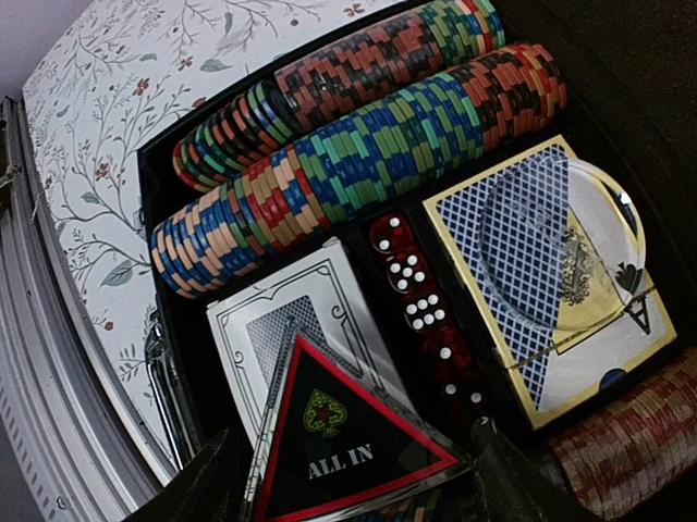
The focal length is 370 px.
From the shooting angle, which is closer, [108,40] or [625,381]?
[625,381]

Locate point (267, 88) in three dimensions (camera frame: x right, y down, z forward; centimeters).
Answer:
(-3.7, -7.6, 15.2)

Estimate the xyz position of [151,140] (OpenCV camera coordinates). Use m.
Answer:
(-0.107, -0.064, 0.175)

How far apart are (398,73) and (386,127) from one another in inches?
1.43

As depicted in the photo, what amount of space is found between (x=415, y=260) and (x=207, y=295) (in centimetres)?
8.9

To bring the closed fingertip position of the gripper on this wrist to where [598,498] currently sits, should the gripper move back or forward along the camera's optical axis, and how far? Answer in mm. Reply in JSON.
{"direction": "back", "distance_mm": 17}

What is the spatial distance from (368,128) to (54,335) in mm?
261

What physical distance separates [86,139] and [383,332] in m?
0.30

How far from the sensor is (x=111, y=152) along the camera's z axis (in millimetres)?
235

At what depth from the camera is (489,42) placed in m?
0.14

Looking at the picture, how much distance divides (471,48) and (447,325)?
11.8cm

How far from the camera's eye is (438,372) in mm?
125

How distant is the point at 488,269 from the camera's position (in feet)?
0.39

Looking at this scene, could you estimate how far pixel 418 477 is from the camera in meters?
0.08

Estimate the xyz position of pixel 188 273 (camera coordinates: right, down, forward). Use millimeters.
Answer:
(-66, 6, 142)

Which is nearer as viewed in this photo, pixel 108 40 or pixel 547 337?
pixel 547 337

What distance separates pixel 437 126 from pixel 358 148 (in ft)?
0.10

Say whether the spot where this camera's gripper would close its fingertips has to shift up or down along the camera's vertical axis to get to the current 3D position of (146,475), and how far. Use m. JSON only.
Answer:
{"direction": "down", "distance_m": 0.073}

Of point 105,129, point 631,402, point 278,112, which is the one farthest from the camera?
point 105,129

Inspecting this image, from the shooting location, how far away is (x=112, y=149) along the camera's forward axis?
0.771ft

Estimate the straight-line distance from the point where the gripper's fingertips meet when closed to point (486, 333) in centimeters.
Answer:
5.8

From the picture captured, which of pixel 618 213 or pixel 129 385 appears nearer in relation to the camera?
pixel 618 213

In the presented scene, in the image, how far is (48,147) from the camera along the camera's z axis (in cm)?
27.6

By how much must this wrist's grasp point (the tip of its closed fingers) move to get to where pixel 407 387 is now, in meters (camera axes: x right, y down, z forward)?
(0.018, -0.008, 0.028)

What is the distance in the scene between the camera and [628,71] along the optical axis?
0.349 ft

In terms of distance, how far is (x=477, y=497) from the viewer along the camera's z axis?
0.08 m

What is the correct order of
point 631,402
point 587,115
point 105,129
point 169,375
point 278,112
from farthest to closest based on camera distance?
1. point 105,129
2. point 169,375
3. point 278,112
4. point 587,115
5. point 631,402
